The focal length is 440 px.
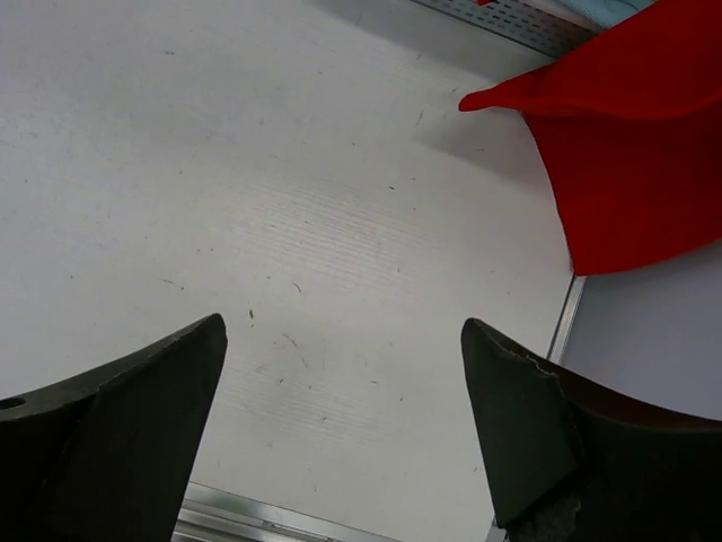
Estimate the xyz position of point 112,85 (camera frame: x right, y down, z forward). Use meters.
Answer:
(-0.210, -0.162, 0.368)

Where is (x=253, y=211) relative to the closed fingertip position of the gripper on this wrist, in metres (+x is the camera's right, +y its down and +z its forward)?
(-0.088, -0.074, 0.234)

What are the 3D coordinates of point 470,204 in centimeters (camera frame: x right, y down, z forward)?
(10.1, -6.7, 40.8)

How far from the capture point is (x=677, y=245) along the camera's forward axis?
0.35 meters

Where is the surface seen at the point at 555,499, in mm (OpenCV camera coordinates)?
(36, 41, 81)

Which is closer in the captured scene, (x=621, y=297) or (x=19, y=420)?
(x=19, y=420)

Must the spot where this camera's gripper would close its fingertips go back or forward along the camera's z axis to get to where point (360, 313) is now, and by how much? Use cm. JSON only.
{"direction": "forward", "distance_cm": 24.6}

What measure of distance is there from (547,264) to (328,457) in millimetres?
270

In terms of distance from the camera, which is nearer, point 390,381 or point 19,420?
point 19,420

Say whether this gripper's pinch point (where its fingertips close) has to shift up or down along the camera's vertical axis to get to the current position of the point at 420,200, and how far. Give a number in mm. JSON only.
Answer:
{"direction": "up", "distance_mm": 87}

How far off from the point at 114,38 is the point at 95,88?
4.5 cm

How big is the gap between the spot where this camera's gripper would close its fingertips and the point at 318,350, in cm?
24.8

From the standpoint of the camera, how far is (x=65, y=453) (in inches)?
2.74

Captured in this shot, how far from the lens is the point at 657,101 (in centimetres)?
28.9

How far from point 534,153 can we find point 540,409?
380mm

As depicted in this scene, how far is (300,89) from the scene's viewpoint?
0.39 meters

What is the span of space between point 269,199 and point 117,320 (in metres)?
0.16

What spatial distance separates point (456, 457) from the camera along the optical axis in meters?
0.41

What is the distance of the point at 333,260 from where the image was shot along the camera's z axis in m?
0.39

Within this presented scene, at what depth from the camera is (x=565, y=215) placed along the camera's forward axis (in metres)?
0.42

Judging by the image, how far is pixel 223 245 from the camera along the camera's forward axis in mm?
380

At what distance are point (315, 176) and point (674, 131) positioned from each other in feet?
0.99

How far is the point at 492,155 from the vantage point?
410 millimetres

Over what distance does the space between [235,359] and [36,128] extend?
25.2cm

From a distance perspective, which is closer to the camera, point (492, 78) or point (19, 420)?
point (19, 420)
